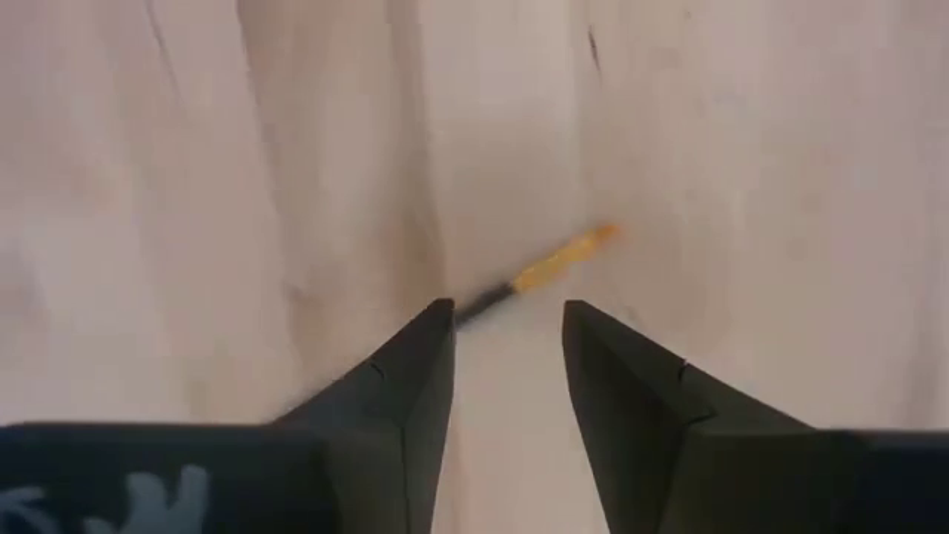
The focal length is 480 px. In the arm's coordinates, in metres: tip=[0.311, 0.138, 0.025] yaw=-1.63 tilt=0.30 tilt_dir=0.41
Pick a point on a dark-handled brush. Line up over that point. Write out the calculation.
Dark-handled brush: pixel (552, 267)
Spot straight below the gripper: (522, 320)
Error right in the image ≈ 0.009 m
Error up in the image ≈ 0.017 m
Image right, in the arm's axes = (cos(yaw), sin(yaw)) = (cos(-1.63), sin(-1.63)) = (-0.059, -0.998)
Image up, in the arm's axes = (-sin(yaw), cos(yaw)) = (0.998, -0.059)
Move = error right * image right + error up * image up = 0.009 * (-0.059, -0.998) + 0.017 * (0.998, -0.059) = (0.016, -0.010) m
New position = tip + move = (0.311, 0.138) + (0.016, -0.010) = (0.327, 0.128) m
Length of the move = sqrt(0.016^2 + (-0.010)^2) = 0.019 m
Lined up already (within 0.02 m)? 0.019 < 0.02, so yes
